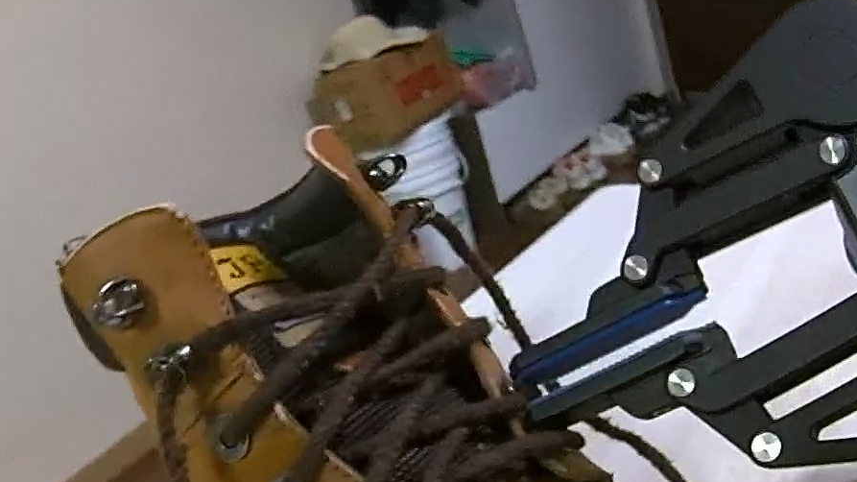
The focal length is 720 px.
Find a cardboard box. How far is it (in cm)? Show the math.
Pixel: (387, 95)
Edges: (372, 57), (402, 140)
Size in pixels = sqrt((402 - 372)**2 + (140 - 57)**2) = 88 px
Physical size ~ 25.1 cm
Depth = focal length * physical size / size in pixels = 720 * 25.1 / 88 = 205.4 cm
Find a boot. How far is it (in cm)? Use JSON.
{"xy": [291, 347], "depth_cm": 18.3}
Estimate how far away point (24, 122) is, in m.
1.500
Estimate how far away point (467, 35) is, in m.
2.305
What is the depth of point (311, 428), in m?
0.181
